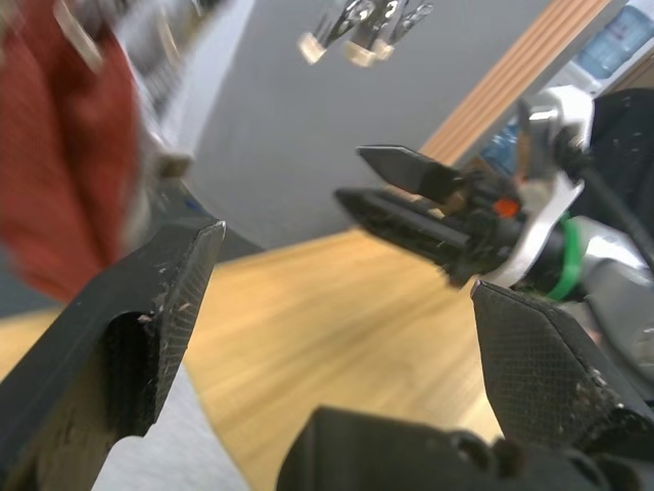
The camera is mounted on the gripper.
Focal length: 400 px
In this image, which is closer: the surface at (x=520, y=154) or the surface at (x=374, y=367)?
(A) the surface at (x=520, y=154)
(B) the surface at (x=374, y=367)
A
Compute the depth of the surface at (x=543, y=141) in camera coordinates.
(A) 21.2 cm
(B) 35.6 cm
A
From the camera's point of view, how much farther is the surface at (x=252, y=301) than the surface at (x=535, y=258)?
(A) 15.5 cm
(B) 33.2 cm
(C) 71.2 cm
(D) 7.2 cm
A
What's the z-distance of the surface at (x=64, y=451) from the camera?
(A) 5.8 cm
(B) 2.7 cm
A
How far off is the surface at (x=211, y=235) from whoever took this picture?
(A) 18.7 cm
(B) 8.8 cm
B
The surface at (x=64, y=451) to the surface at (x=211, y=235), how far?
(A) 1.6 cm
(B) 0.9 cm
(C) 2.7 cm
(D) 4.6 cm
D
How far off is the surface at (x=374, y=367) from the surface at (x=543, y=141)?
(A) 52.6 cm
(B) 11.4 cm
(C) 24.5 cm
C
